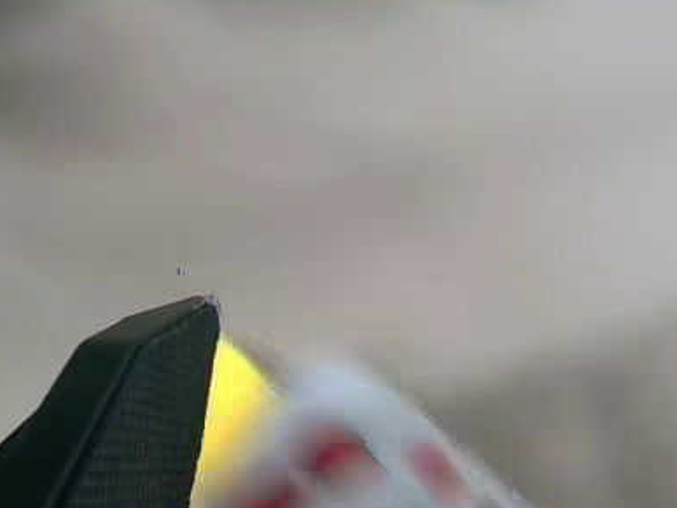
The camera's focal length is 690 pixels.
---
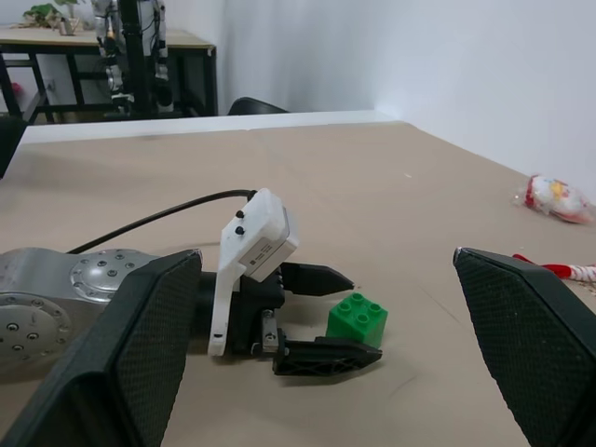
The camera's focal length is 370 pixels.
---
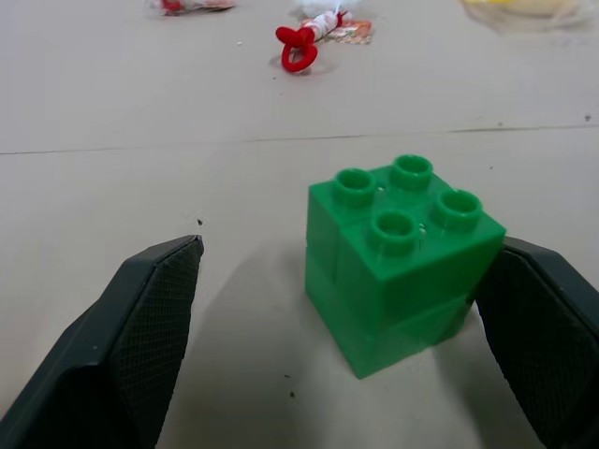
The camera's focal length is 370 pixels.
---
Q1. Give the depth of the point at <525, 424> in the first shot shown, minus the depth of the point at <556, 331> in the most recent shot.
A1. 3.5 inches

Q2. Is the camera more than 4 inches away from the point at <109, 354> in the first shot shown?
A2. no

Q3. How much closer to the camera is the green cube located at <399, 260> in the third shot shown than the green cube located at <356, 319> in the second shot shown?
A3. 6.9 inches

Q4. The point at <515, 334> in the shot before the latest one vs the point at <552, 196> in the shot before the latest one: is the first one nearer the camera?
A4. yes

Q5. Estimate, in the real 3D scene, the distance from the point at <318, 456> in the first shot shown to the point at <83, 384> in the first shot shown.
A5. 3.5 inches

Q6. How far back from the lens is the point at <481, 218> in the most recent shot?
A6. 3.0 inches

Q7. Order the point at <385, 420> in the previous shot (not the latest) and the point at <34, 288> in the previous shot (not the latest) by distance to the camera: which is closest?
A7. the point at <34, 288> in the previous shot (not the latest)

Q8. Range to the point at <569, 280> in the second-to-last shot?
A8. 14.3 inches

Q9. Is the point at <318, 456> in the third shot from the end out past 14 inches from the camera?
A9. no

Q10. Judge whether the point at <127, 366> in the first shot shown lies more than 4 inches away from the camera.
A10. no

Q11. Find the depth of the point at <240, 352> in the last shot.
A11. 3.7 inches

